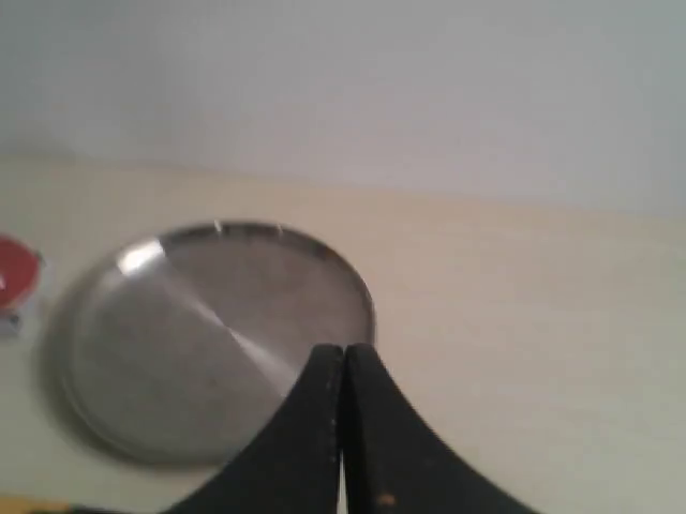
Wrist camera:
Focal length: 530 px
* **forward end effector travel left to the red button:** 0.31 m
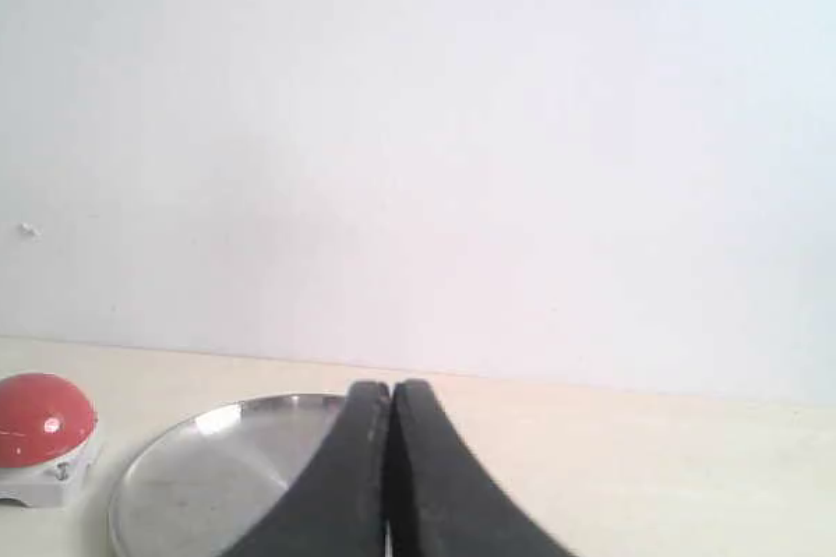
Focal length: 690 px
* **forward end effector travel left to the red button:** 0.28 m
